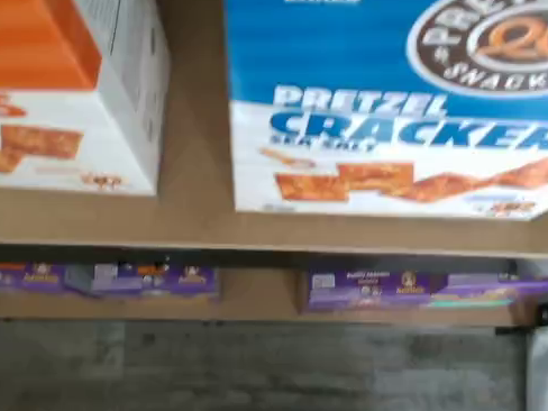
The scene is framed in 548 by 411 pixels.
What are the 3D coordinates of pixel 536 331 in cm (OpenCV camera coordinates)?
(37.2, 17.9, 97.3)

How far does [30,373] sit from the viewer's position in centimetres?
98.7

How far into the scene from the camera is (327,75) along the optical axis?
6.97 inches

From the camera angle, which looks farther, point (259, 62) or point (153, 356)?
point (153, 356)

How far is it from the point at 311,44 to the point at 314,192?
12.7cm

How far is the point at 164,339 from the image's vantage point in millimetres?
1001

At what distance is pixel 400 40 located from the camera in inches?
6.26

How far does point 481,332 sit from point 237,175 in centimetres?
83.6

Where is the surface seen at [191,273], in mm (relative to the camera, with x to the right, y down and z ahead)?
(-93, 76, 759)

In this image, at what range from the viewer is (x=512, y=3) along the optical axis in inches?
5.62

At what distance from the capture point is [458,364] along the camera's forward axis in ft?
3.281

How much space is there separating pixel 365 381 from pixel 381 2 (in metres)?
0.908

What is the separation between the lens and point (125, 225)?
0.319 meters

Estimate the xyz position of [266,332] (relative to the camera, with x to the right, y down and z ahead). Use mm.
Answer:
(-11, 189, 1005)

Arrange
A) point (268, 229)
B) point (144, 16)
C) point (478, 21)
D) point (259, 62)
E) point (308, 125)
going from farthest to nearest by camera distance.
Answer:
point (268, 229) → point (144, 16) → point (308, 125) → point (259, 62) → point (478, 21)

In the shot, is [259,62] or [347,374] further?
[347,374]

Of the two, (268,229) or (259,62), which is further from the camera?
(268,229)

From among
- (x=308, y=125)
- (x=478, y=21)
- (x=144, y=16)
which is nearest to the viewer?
(x=478, y=21)

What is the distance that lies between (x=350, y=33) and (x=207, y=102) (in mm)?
185

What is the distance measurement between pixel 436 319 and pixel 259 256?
669 mm

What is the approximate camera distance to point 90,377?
988 mm

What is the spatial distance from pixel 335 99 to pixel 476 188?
105 mm

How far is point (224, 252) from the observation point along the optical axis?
0.336 meters
